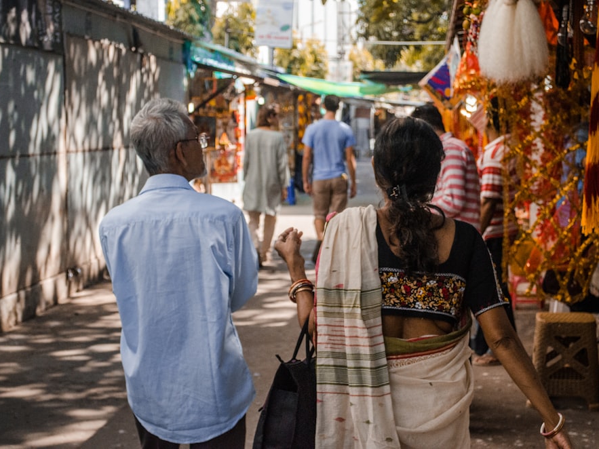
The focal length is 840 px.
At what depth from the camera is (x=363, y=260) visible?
2388 millimetres

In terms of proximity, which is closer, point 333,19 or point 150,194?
point 150,194

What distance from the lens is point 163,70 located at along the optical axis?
486 inches

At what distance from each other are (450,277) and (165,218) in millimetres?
866

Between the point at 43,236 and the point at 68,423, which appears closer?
the point at 68,423

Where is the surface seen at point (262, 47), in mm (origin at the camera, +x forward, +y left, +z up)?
(27455, 1193, 5757)

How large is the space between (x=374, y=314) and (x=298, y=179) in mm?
17764

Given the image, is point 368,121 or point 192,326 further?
point 368,121

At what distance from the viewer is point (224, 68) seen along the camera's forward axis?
14.1 m

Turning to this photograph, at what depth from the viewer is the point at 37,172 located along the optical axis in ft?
25.5

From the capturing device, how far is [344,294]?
2.39 meters

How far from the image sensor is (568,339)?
5.31 metres

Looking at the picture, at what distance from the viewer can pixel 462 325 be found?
8.35ft

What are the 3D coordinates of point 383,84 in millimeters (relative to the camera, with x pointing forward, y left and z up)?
(17342, -1731, 2883)

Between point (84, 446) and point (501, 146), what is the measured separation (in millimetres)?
3378

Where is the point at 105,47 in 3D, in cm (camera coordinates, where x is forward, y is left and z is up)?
(960, 221, 202)

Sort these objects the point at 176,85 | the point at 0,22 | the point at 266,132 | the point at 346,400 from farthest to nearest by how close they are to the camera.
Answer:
the point at 176,85 → the point at 266,132 → the point at 0,22 → the point at 346,400

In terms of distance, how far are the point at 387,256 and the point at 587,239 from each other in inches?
133

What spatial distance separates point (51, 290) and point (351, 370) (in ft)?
20.0

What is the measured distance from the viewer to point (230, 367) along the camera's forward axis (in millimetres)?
2573

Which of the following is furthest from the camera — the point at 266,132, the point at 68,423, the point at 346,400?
the point at 266,132

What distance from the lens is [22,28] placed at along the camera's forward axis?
742cm

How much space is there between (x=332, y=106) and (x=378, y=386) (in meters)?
8.02
